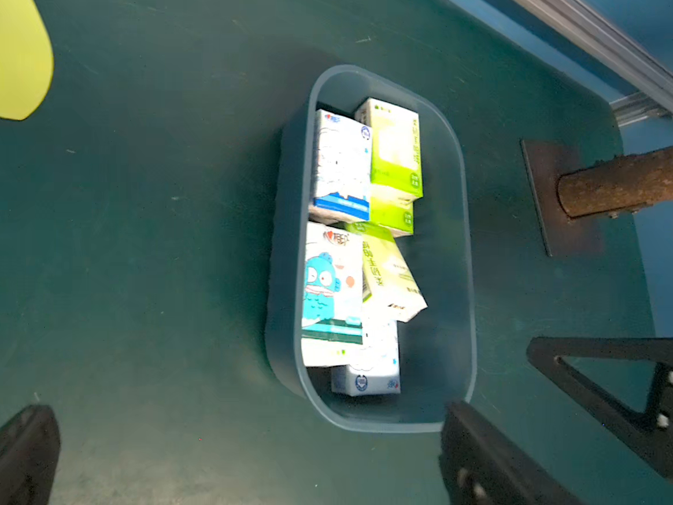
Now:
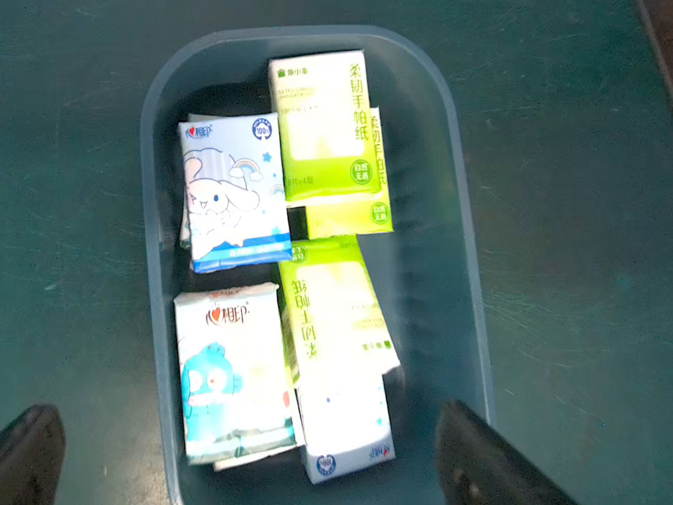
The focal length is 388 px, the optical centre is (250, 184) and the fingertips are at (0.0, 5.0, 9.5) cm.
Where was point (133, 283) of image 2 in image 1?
[236, 218]
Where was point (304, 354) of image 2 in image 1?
[374, 282]
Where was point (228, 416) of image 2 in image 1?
[329, 306]
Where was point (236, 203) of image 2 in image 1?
[347, 170]
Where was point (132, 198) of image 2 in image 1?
[247, 157]
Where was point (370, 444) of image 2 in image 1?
[388, 376]
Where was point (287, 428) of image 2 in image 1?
[359, 329]
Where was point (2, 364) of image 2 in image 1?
[124, 245]
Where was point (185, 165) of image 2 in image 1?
[320, 136]
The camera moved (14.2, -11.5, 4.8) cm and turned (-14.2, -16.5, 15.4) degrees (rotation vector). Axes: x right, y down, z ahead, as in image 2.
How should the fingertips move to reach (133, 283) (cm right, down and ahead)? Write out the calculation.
Match in image 1: (236, 218)
Lens distortion: small
With the camera's turn undone = (236, 218) rotated by (14.2, 16.5, -15.4) degrees = (346, 108)
Disparity in x = 346 - 133 = 213 px
Pixels from centre = 346 - 250 = 96 px
Depth = (focal length × move right - pixels from centre × move ahead) / disparity = (388 × 14.2 - 96 × 4.8) / 213 = (5509.6 - 460.8) / 213 = 5048.8 / 213 = 23.7 cm
Right of the camera ≈ -7.1 cm
Down from the camera ≈ 5.6 cm
Offset = (right, down, depth) - fingertips = (-7.1, 5.6, 23.7) - (0.0, 5.0, 9.5) = (-7.1, 0.6, 14.2) cm
Between the fingers? no
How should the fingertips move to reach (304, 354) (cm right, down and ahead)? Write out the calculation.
Match in image 1: (374, 282)
Lens distortion: small
With the camera's turn undone = (374, 282) rotated by (14.2, 16.5, -15.4) degrees = (521, 134)
Disparity in y = 134 - 354 = -220 px
Pixels from centre = 134 - 184 = -50 px
Depth = (focal length × move down - pixels from centre × move ahead) / disparity = (388 × (-11.5) - (-50) × 4.8) / (-220) = (-4462 - (-240)) / (-220) = -4222 / (-220) = 19.2 cm
Right of the camera ≈ 2.7 cm
Down from the camera ≈ 7.8 cm
Offset = (right, down, depth) - fingertips = (2.7, 7.8, 19.2) - (0.0, 5.0, 9.5) = (2.7, 2.8, 9.7) cm
Between the fingers? no
